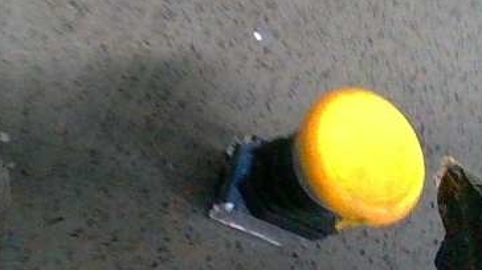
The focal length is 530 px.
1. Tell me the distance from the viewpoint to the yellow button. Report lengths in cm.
Measured from the camera, the yellow button is 14 cm away.
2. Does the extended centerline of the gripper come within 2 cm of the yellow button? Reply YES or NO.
NO
